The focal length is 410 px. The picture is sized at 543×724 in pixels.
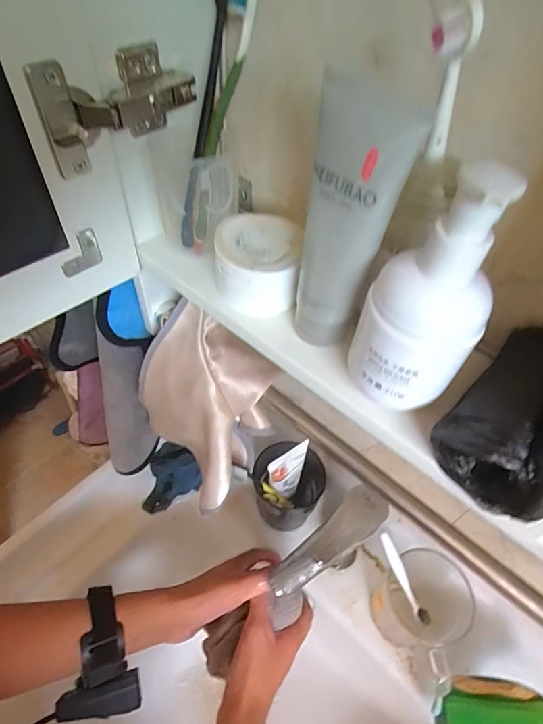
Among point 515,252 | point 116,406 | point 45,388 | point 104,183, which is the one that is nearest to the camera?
point 515,252

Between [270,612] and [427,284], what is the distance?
0.373 metres

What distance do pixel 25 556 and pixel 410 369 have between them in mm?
508

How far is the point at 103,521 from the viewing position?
0.533m

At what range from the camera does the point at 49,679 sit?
34.9cm

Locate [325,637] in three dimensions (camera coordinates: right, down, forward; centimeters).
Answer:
(6.9, 35.7, 53.5)

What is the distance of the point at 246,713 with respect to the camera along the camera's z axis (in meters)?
0.356

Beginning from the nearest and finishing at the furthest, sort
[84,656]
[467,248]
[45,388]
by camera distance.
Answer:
[467,248]
[84,656]
[45,388]

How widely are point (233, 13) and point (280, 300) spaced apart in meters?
0.177

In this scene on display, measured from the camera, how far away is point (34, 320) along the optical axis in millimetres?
298

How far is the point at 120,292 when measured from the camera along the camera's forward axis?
0.375 meters

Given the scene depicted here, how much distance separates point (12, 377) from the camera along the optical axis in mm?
1455

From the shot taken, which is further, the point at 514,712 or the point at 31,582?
the point at 31,582

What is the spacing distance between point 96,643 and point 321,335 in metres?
0.334

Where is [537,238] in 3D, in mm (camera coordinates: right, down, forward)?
(153, -71, 238)

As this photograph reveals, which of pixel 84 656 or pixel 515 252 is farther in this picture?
pixel 84 656

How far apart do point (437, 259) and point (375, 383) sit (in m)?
0.077

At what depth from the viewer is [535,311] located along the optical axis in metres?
0.260

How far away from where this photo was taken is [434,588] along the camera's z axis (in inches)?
18.48

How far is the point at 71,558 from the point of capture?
1.677 ft

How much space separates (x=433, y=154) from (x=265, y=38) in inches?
6.34

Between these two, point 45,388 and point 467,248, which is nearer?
point 467,248

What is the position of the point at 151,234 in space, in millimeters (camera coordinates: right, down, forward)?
(-97, -103, 334)
